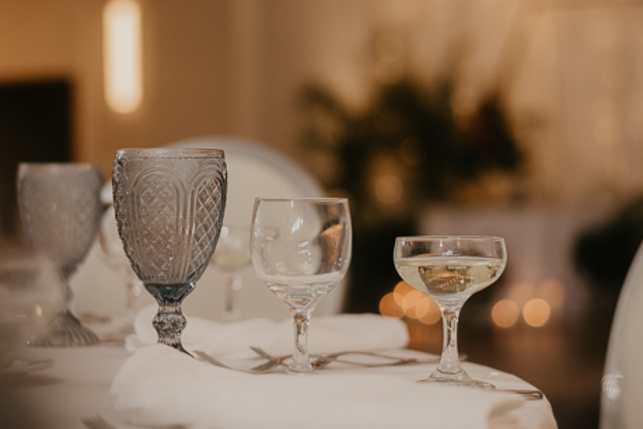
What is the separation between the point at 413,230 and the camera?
6.16 metres

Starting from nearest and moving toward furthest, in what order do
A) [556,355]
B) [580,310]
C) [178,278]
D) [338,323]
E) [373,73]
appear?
[178,278] → [338,323] → [556,355] → [580,310] → [373,73]

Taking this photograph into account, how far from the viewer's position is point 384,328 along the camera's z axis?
1.11 metres

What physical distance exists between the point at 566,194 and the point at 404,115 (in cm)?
142

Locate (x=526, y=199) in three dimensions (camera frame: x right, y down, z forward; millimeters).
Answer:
(1497, -110, 7247)

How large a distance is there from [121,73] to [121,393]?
7.96m

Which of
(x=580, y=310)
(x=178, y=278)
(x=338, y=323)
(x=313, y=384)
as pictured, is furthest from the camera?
(x=580, y=310)

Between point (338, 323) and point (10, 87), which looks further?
point (10, 87)

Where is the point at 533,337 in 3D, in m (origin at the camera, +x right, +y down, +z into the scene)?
(1.21, 0.70, 5.69)

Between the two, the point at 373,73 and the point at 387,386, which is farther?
the point at 373,73

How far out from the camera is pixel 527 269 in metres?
5.94

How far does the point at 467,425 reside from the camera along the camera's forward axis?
710 millimetres

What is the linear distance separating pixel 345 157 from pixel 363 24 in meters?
1.51

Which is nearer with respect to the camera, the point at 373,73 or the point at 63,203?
the point at 63,203

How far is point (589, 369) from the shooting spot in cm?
477

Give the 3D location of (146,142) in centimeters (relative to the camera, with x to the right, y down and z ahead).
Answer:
(-147, -60, 809)

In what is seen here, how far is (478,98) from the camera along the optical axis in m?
7.47

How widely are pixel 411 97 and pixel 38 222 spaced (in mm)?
6000

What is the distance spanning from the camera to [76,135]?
8534 mm

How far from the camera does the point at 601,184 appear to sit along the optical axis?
23.9ft

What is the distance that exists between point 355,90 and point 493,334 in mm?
3130

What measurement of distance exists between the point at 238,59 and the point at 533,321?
12.3 feet

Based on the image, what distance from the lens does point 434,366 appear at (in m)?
1.01
